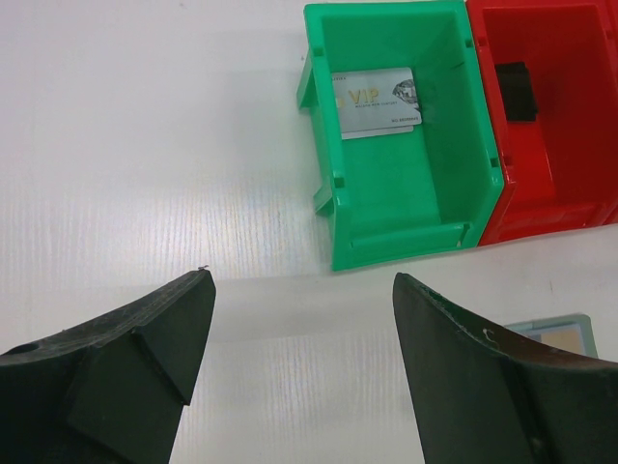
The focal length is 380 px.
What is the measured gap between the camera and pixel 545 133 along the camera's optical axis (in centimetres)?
35.3

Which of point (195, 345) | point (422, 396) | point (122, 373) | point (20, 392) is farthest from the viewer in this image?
point (195, 345)

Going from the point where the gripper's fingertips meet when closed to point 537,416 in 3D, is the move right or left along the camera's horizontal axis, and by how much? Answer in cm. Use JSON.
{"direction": "right", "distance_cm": 3.7}

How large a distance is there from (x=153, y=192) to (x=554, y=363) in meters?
0.294

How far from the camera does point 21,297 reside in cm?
27.4

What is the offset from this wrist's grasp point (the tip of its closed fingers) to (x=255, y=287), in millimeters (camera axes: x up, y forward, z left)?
(-25, 152, 41)

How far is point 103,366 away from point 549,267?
1.236ft

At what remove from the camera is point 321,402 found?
300 millimetres

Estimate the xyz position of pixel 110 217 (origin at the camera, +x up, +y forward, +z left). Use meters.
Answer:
(0.014, 0.290, 0.157)

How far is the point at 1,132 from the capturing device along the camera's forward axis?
0.932 feet

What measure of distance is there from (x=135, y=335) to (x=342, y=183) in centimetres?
17.7

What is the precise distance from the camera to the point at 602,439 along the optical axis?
0.145 ft

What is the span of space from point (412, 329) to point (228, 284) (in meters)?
0.208

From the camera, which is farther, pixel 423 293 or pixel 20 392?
pixel 423 293

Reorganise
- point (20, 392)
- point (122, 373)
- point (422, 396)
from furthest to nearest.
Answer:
point (422, 396) → point (122, 373) → point (20, 392)

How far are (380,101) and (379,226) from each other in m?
0.111

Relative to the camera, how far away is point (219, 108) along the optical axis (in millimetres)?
312

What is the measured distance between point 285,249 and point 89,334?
0.751 feet

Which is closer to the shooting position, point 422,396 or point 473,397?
point 473,397

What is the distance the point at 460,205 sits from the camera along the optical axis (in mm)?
299

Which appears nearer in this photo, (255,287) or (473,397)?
(473,397)

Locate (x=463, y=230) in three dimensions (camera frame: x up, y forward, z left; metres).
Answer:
(0.004, 0.288, -0.115)

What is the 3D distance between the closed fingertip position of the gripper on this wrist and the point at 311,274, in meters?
0.161

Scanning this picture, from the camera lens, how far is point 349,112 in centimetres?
32.5

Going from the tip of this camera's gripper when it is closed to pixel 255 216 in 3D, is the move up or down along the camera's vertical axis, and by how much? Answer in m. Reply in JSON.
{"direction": "up", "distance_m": 0.032}

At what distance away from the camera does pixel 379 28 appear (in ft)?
0.904

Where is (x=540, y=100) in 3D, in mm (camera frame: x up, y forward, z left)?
(128, 353, -215)
